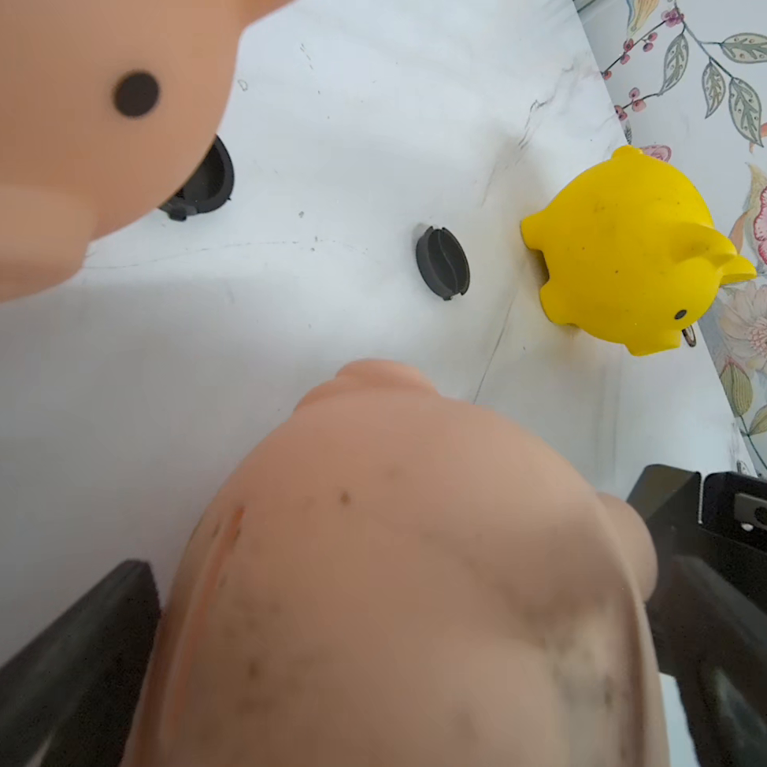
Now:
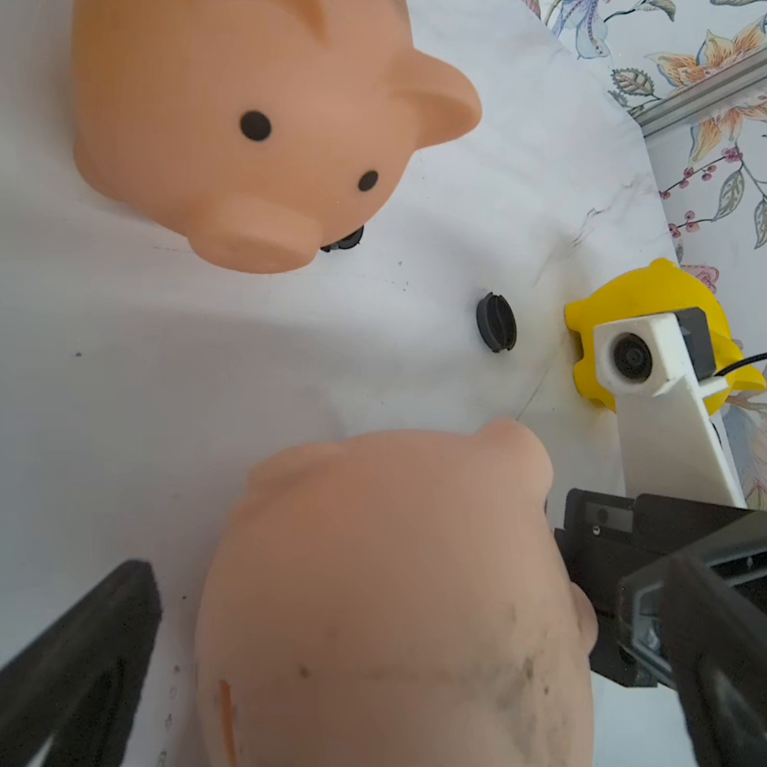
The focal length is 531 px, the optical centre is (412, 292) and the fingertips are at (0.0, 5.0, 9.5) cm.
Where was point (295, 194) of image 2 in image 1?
out of view
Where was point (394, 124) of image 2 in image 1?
out of view
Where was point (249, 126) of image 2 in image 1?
out of view
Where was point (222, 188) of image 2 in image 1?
out of view
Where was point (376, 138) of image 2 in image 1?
[130, 1]
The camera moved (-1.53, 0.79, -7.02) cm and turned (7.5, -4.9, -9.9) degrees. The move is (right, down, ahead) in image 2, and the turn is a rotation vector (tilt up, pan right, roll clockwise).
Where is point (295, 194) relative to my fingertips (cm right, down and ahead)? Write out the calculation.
In image 1: out of view, so can't triangulate
Estimated depth ≈ 14.3 cm
Right of the camera = (x - centre x) · depth / focal length = (295 - 412) · 14.3 / 531 = -3.2 cm
Down from the camera = (y - centre y) · depth / focal length = (194 - 292) · 14.3 / 531 = -2.6 cm
From the fingertips = (right, down, depth) - fingertips = (-3.2, -2.6, 14.3) - (0.0, 5.0, 9.5) = (-3.2, -7.6, 4.8) cm
Would the fingertips close on that exact spot? no
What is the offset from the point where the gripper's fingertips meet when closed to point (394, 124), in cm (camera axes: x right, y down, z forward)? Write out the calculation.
In image 1: out of view, so can't triangulate
Estimated depth ≈ 15.0 cm
Right of the camera ≈ -0.5 cm
Down from the camera ≈ -4.5 cm
From the fingertips = (right, down, depth) - fingertips = (-0.5, -4.5, 15.0) - (0.0, 5.0, 9.5) = (-0.5, -9.5, 5.5) cm
Would the fingertips close on that exact spot? no
